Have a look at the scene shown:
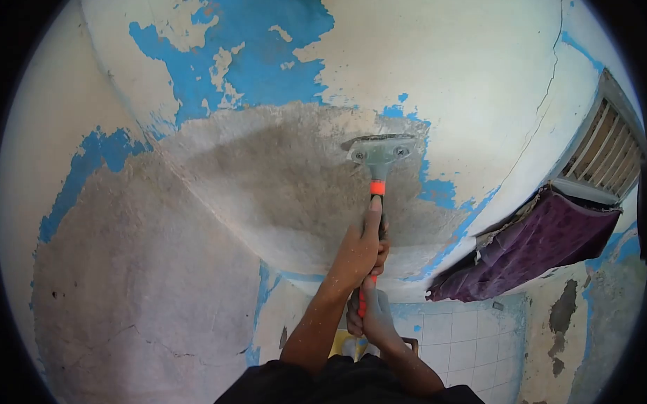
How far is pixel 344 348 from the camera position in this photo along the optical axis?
3.933ft

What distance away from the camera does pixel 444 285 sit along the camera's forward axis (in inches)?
30.13

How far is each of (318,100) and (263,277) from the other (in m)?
0.94

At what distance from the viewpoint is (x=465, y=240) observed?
0.54 meters

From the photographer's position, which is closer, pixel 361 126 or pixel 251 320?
pixel 361 126

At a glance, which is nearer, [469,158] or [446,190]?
[469,158]

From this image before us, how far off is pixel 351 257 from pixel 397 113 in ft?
0.67

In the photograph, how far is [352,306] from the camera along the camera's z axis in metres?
0.31

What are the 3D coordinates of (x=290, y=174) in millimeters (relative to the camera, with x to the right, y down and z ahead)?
(-66, -54, 421)

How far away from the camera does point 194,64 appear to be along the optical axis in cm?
22.0

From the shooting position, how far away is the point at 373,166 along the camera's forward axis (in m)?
0.30

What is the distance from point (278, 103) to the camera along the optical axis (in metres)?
0.28

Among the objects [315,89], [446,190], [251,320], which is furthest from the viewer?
[251,320]

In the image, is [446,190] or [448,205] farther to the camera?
[448,205]

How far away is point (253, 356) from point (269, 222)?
74.5cm

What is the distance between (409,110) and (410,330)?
76.62 inches

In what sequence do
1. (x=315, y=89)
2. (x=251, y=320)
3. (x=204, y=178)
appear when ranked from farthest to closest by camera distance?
(x=251, y=320) > (x=204, y=178) > (x=315, y=89)

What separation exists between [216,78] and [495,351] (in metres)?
2.77

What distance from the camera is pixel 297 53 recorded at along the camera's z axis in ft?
0.69

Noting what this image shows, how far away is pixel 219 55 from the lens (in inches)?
8.34

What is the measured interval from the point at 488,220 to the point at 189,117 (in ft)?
2.38

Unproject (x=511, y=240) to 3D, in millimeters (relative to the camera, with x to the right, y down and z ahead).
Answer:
(486, 94, 390)

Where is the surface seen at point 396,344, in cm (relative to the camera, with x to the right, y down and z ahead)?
(12.0, 23.2, 28.0)
